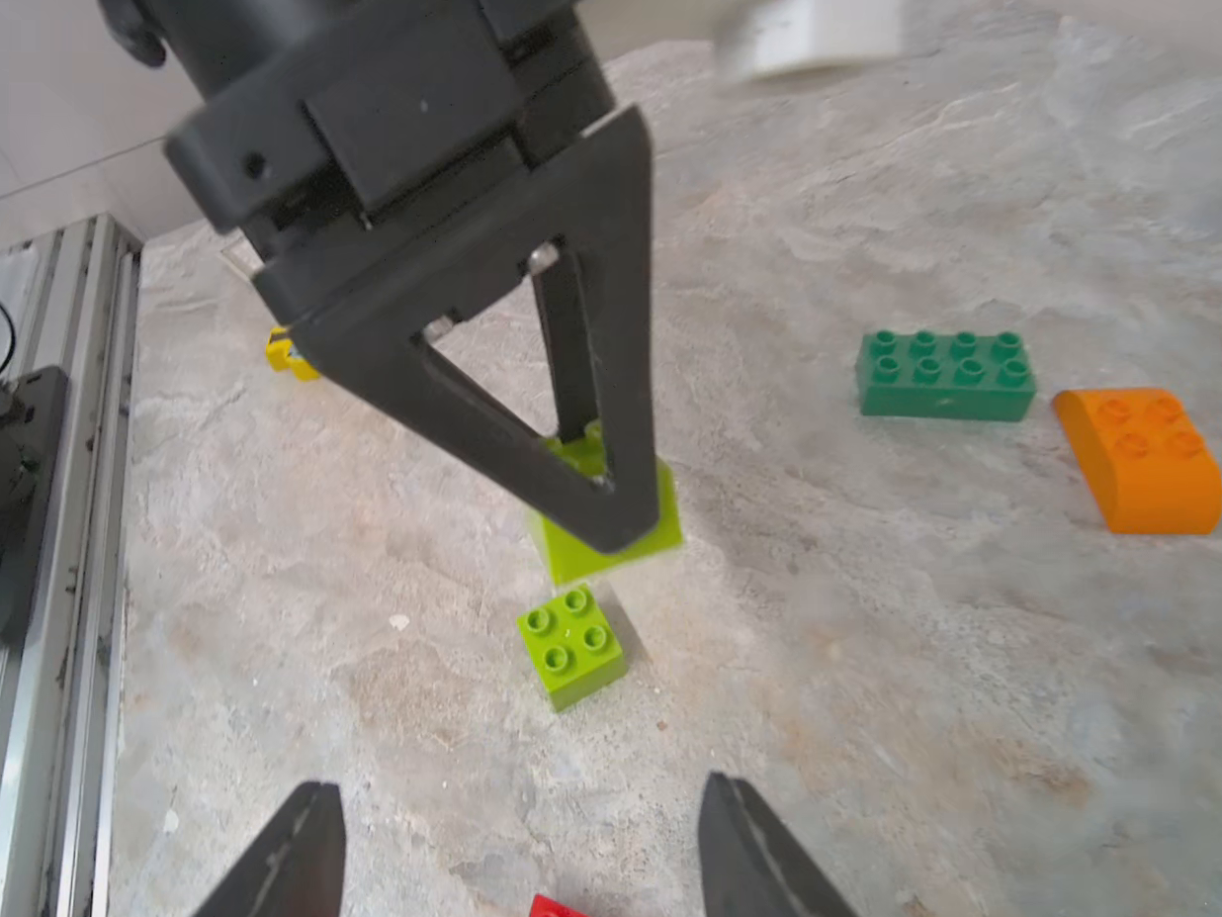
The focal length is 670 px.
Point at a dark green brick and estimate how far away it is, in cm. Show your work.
Pixel: (965, 377)
Edge pixels: (945, 417), (947, 333)
Size in the image = sqrt((947 - 945)^2 + (417 - 333)^2) = 84 px
Actual size: about 3.7 cm
Distance = focal length * actual size / size in the image = 670 * 3.7 / 84 = 29.5 cm
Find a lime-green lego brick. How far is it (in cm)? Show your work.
Pixel: (576, 653)
Edge pixels: (535, 666), (610, 627)
Size in the image = sqrt((610 - 535)^2 + (666 - 627)^2) = 85 px
Actual size: about 3.2 cm
Distance = focal length * actual size / size in the image = 670 * 3.2 / 85 = 25.2 cm
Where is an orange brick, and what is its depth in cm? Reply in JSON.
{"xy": [1150, 468], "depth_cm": 24.8}
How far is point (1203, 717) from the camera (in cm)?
21.4
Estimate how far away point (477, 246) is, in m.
0.113
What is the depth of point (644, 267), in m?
0.122
